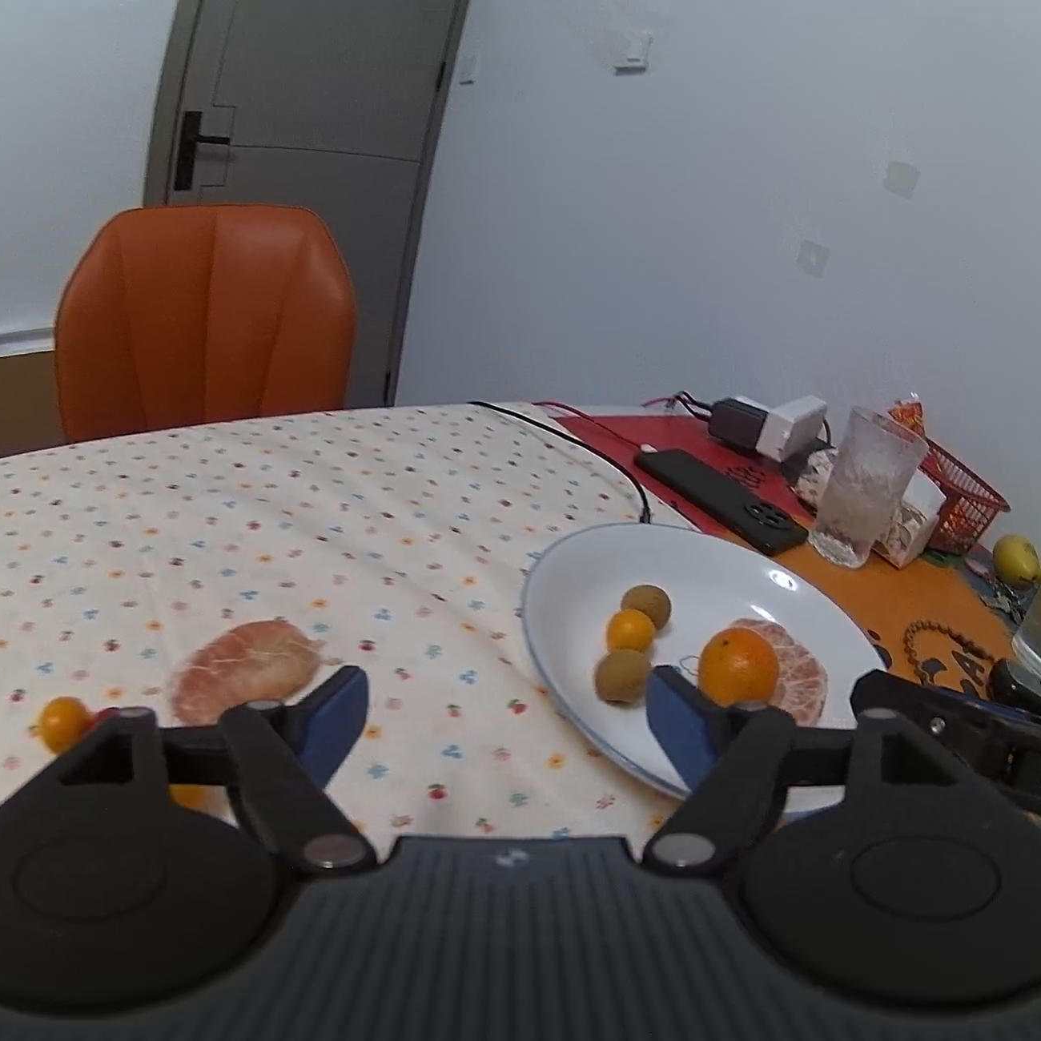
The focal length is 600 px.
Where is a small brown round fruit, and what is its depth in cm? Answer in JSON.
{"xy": [621, 673], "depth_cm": 25.9}
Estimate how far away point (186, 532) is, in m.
0.319
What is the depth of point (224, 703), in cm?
21.5
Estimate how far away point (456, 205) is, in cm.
153.1
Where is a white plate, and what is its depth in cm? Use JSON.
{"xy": [715, 583], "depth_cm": 34.5}
